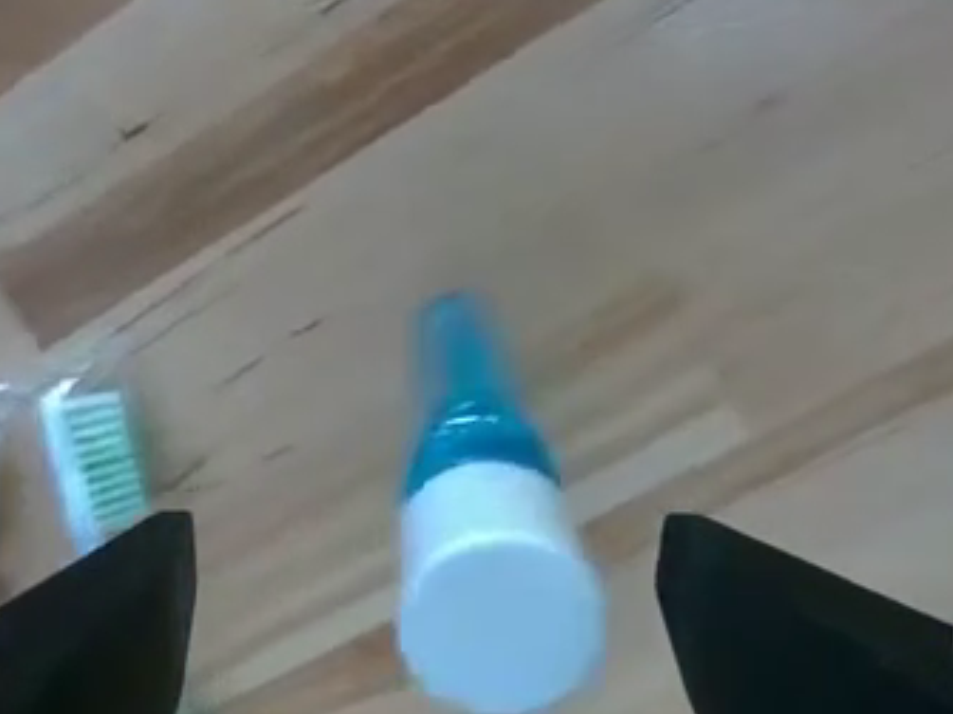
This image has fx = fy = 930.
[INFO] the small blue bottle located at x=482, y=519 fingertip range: 1 centimeter.
